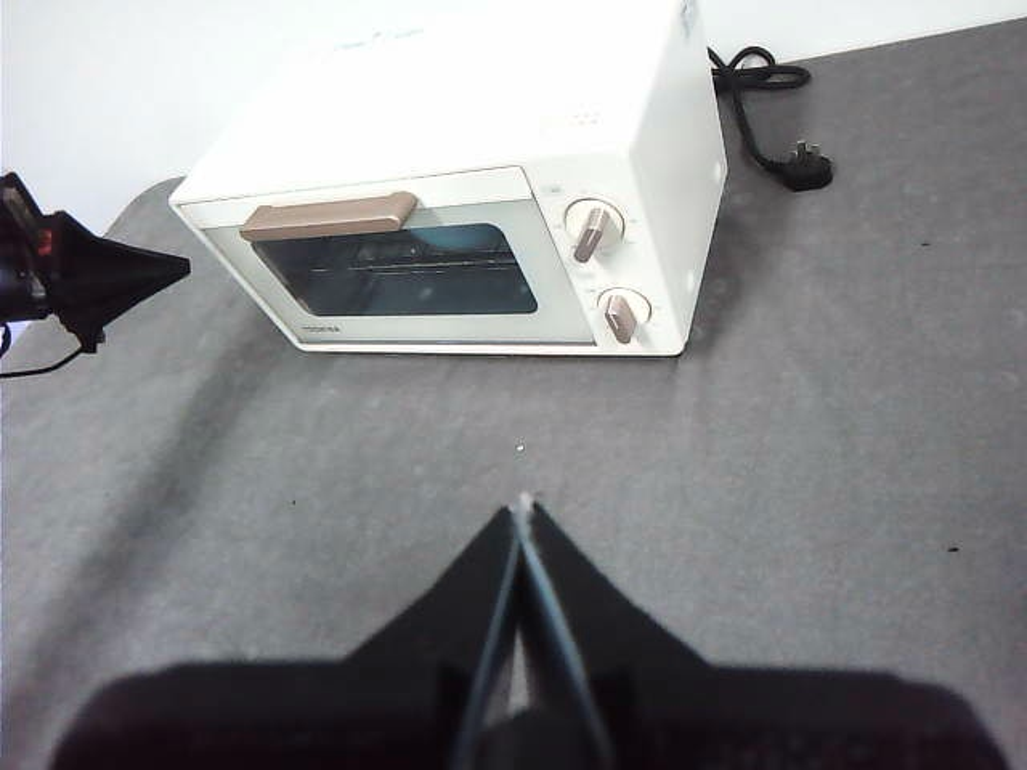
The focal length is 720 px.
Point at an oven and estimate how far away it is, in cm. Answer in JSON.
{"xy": [483, 113], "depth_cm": 45.2}
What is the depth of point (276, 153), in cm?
52.0
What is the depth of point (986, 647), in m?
0.363
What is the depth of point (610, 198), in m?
0.412
